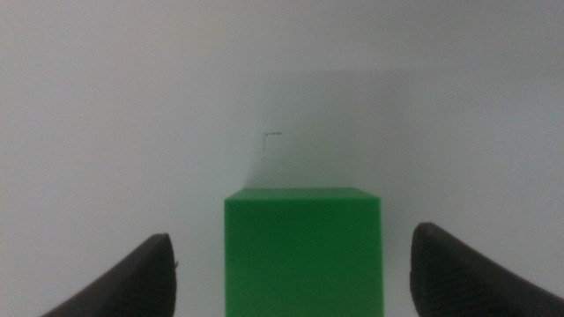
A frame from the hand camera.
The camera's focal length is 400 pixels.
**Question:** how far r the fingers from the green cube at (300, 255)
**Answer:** roughly 0.7 inches

